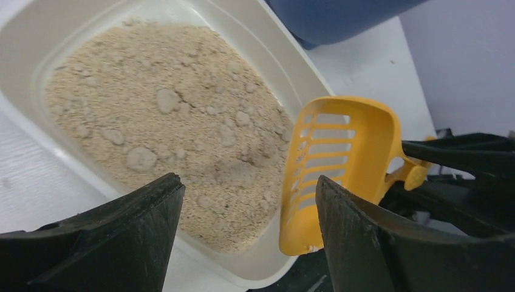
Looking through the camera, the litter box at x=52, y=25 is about 9.8 inches away.
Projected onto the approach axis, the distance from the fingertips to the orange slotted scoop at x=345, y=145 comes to 2.1 inches.
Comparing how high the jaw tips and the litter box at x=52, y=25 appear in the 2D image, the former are lower.
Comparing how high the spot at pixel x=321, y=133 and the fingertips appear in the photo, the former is higher.
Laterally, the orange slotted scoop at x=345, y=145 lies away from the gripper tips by 3.0 inches to the right.
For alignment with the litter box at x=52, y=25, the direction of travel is left.
